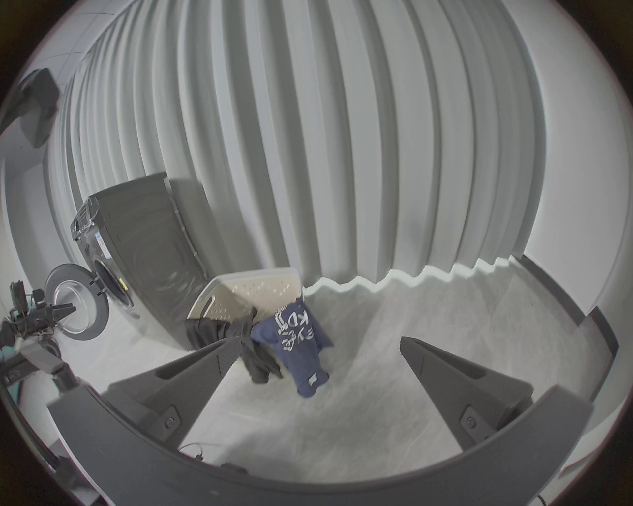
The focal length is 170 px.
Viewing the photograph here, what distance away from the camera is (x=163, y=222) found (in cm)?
61.4

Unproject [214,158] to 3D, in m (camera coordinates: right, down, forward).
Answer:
(-0.507, -0.462, 0.695)

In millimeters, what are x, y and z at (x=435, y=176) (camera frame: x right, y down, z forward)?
(531, -344, 641)

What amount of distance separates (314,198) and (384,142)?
404mm

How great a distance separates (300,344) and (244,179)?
715mm

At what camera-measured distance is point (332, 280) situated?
101.5 centimetres

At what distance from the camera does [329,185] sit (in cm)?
71.6

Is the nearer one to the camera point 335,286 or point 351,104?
point 351,104

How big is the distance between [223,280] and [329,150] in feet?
2.259

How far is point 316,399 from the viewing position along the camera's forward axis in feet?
1.619

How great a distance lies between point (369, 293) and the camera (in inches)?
36.32

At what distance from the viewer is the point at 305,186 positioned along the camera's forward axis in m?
0.767

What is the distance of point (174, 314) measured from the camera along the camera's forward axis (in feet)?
2.069

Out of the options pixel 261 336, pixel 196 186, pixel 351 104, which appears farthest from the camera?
pixel 196 186

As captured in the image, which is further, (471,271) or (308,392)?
(471,271)

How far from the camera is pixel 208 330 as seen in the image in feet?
1.334

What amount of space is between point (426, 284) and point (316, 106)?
106.4 centimetres

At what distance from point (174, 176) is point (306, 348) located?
1020mm

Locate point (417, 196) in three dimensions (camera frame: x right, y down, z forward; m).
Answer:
(0.469, -0.261, 0.712)

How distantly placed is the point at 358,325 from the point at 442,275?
0.627 metres

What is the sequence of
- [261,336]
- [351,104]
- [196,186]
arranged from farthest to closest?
[196,186] → [351,104] → [261,336]

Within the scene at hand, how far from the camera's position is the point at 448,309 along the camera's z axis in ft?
2.320

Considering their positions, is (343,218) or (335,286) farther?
(335,286)
